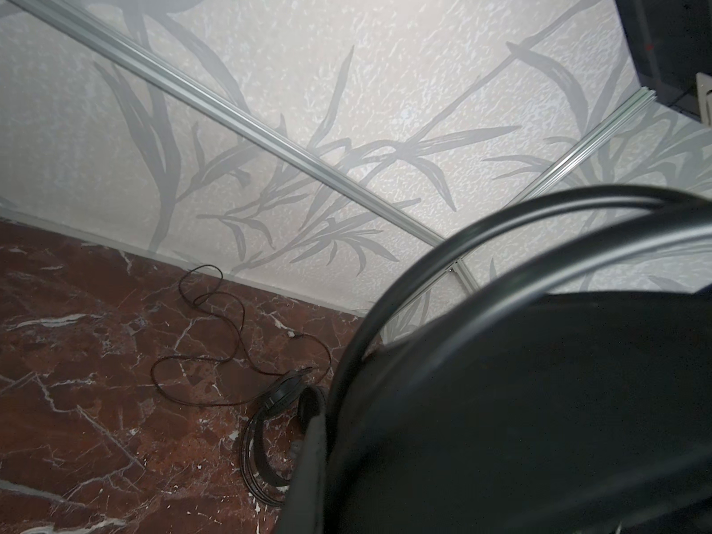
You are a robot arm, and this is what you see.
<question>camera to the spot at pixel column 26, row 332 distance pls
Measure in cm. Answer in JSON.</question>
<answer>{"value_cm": 45.1}</answer>
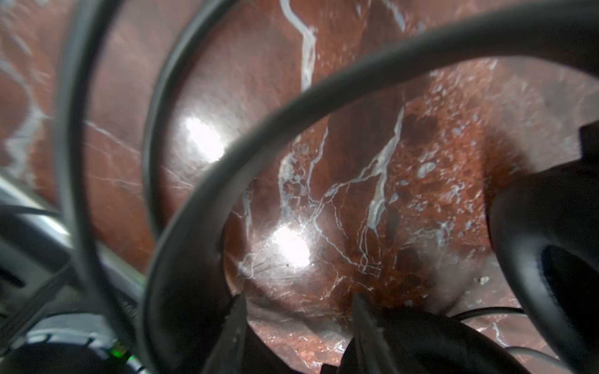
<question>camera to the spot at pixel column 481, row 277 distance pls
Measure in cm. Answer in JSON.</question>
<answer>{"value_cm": 12.8}</answer>
